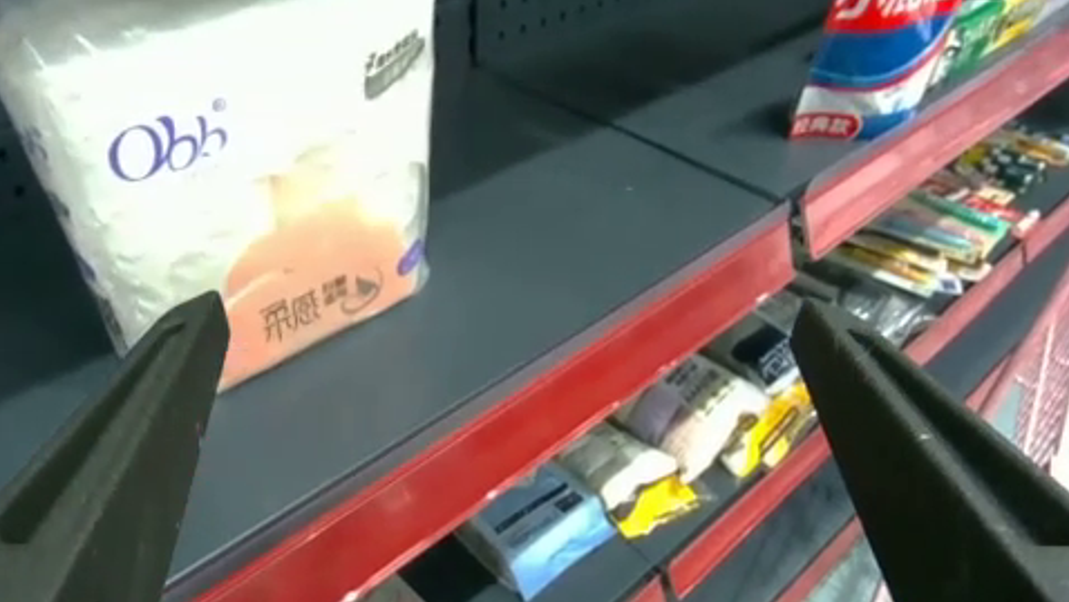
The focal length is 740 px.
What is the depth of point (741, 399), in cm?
79.9
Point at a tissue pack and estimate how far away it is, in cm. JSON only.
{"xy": [226, 130], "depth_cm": 26.6}
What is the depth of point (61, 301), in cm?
39.5
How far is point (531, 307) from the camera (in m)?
0.379
